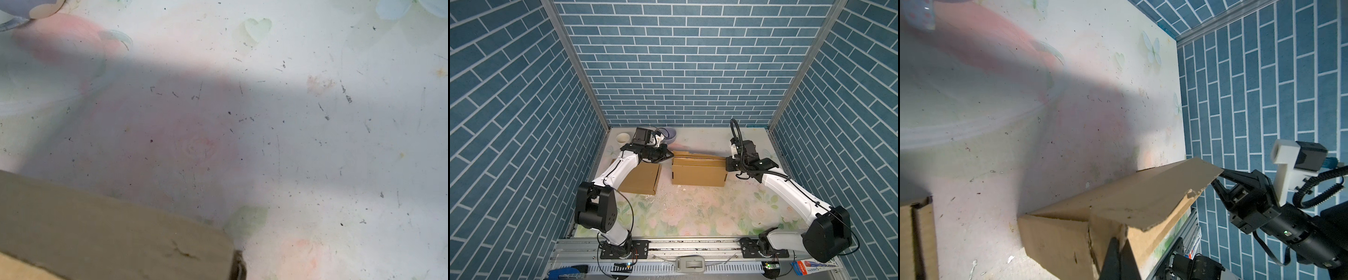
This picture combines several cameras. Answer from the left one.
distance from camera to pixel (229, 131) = 11.5 inches
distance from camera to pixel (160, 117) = 11.9 inches
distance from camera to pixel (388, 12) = 12.7 inches
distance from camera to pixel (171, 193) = 10.8 inches
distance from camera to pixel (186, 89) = 12.3 inches
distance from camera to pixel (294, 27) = 12.8 inches
